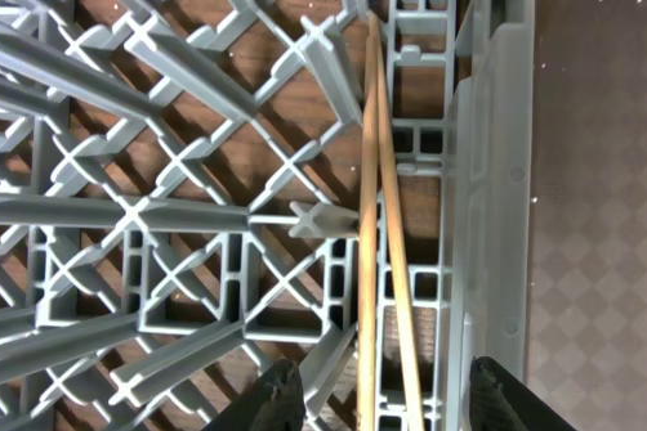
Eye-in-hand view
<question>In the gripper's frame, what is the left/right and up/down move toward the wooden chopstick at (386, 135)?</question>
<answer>Right by 0.1 inches; up by 1.1 inches.</answer>
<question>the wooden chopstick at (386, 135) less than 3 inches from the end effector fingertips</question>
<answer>Nope.</answer>
